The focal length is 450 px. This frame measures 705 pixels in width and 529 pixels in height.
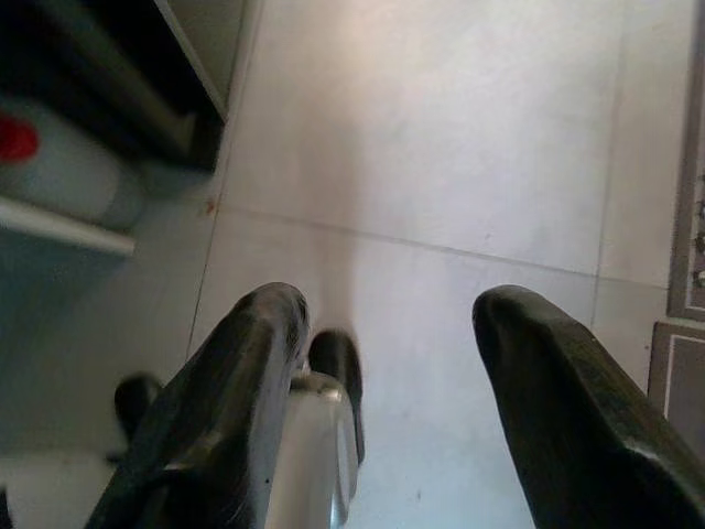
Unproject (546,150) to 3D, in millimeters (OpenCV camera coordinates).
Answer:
(296, -169, 678)

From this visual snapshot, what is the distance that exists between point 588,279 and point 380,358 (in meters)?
0.339

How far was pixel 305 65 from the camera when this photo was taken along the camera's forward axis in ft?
2.193

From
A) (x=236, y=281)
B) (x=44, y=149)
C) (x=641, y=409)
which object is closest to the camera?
(x=641, y=409)

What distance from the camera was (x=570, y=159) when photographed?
682 mm

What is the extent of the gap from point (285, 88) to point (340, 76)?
0.085 meters

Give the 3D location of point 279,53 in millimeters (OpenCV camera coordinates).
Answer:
(-111, -312, 665)

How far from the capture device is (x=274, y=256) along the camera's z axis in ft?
2.142

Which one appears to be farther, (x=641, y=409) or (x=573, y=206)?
(x=573, y=206)

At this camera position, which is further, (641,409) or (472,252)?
(472,252)

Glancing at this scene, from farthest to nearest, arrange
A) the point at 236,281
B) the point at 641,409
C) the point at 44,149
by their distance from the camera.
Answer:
the point at 236,281, the point at 44,149, the point at 641,409

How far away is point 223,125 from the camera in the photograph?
0.652 meters

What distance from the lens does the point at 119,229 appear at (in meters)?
0.638

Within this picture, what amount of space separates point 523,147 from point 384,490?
0.555 meters

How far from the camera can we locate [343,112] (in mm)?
665

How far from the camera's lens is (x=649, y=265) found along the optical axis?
68.3 cm

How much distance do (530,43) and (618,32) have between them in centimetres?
14.4

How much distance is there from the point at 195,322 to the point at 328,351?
20.1cm

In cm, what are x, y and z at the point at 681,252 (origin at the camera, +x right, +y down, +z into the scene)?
(49.3, -1.3, 66.4)

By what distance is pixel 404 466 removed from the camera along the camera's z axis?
654mm

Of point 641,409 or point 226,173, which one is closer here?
point 641,409

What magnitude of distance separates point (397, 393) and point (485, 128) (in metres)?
0.420

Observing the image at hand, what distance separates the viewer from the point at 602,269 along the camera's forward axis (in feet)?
2.218
